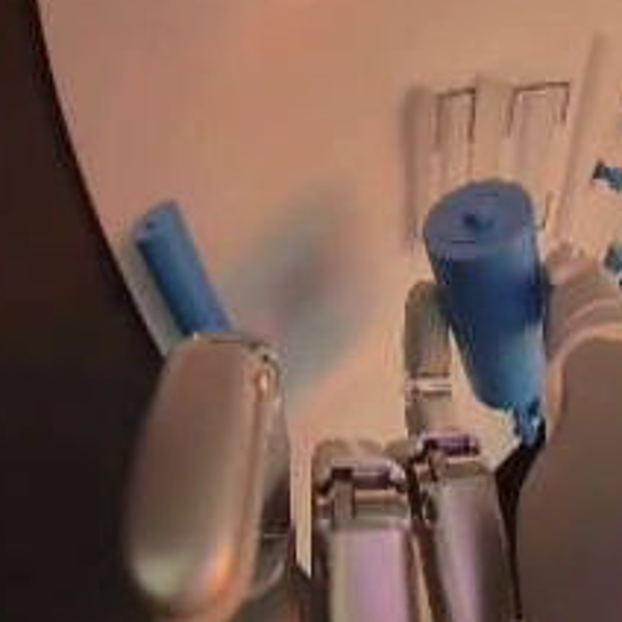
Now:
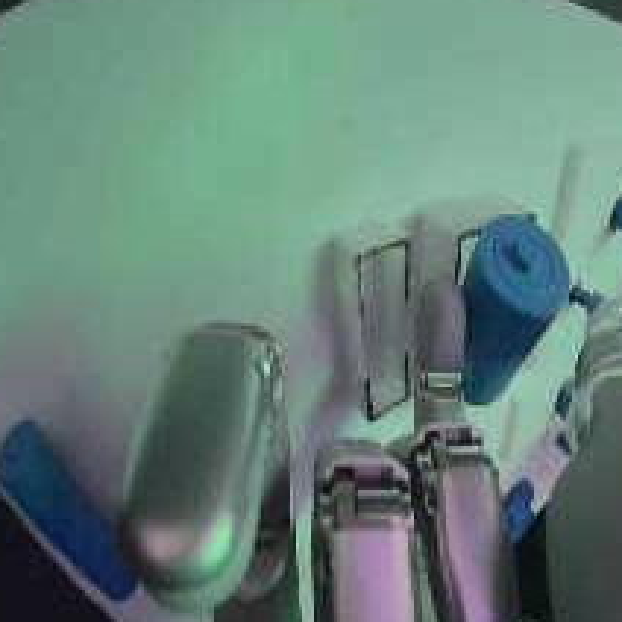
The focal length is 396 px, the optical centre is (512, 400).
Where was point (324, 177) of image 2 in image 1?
[409, 36]
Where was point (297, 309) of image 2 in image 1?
[376, 149]
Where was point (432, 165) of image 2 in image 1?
[488, 38]
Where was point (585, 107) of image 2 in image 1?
[607, 2]
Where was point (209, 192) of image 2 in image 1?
[325, 36]
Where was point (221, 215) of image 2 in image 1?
[333, 56]
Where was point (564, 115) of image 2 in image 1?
[591, 8]
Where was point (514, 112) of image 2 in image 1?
[551, 1]
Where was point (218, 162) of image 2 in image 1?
[334, 14]
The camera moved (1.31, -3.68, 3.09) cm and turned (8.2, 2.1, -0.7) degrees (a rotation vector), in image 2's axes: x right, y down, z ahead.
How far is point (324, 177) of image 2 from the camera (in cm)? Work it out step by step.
In image 1: (409, 36)
Lens distortion: too large to triangulate
Estimated depth ≈ 9.8 cm
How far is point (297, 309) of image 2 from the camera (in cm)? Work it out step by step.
In image 1: (376, 149)
Lens distortion: too large to triangulate
Estimated depth ≈ 11.1 cm
